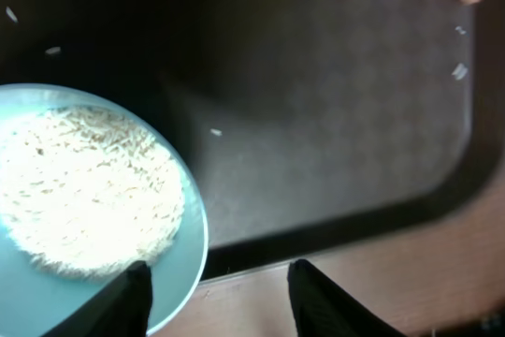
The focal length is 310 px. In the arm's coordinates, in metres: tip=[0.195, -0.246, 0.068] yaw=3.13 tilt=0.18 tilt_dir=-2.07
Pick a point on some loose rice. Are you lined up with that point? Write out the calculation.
Loose rice: at (85, 191)
Where the gripper would land: (207, 224)
Gap right in the picture ≈ -0.061 m
Gap up in the picture ≈ 0.002 m
Picture right, in the arm's axes = (cos(yaw), sin(yaw)) = (cos(3.13), sin(3.13)) = (-1.000, 0.012)
Picture up, in the arm's axes = (-sin(yaw), cos(yaw)) = (-0.012, -1.000)
Move = gap right × picture right + gap up × picture up = -0.061 × (-1.000, 0.012) + 0.002 × (-0.012, -1.000) = (0.061, -0.003) m
New position = tip + move = (0.195, -0.246) + (0.061, -0.003) = (0.256, -0.249) m
Distance to move = √(0.061² + (-0.003)²) = 0.061 m
Lined up (within 0.02 m)? 0.061 ≥ 0.02, so no
